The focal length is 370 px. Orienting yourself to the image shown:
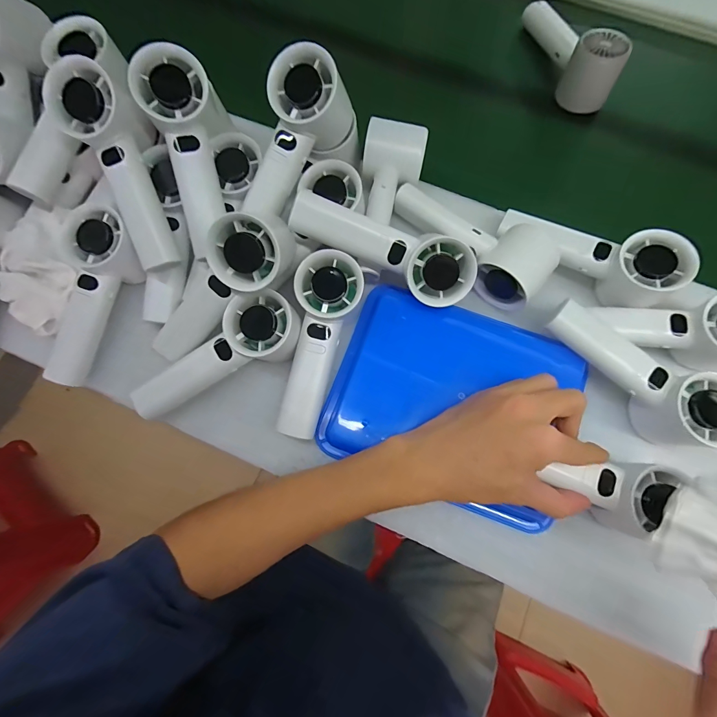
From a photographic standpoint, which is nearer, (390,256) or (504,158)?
(390,256)

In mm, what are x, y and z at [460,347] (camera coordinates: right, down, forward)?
(90, -9, 325)

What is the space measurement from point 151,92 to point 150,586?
37.3cm

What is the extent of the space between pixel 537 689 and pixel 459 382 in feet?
3.26

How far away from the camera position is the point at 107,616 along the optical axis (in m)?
0.23

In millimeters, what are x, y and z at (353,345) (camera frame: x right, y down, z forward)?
(-5, -12, 342)

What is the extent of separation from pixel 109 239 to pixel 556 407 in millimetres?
381

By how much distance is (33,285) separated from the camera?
0.33 metres

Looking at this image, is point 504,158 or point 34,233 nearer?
point 34,233

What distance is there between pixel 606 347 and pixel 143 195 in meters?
0.40

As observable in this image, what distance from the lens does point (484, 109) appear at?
1.685 feet

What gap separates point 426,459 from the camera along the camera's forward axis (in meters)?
0.27

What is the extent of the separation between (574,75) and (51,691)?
674 millimetres

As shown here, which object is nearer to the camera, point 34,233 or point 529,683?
point 34,233

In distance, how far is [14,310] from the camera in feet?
1.12

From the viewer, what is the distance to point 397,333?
0.33 m

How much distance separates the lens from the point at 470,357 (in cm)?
32.4

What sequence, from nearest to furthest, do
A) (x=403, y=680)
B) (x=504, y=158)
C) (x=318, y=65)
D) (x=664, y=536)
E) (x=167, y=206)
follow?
1. (x=664, y=536)
2. (x=318, y=65)
3. (x=167, y=206)
4. (x=403, y=680)
5. (x=504, y=158)

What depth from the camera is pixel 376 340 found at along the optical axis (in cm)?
32.8

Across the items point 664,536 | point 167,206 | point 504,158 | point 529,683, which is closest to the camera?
point 664,536

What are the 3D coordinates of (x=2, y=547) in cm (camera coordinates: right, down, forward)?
(-75.0, 39.8, 77.2)

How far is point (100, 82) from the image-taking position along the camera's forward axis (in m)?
0.28

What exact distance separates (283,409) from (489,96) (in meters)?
0.51
